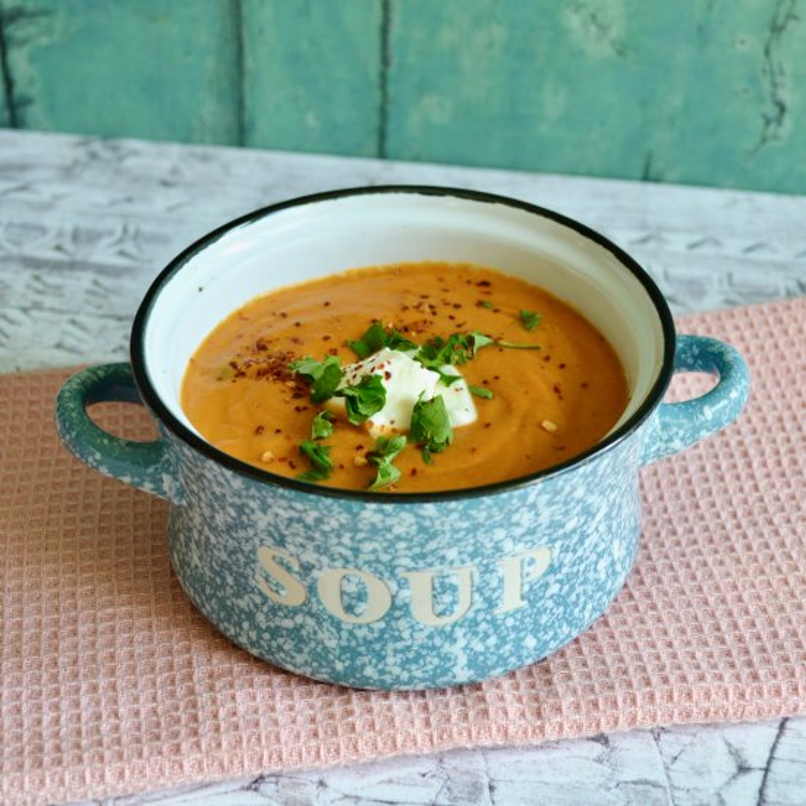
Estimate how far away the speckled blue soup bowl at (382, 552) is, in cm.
44.1
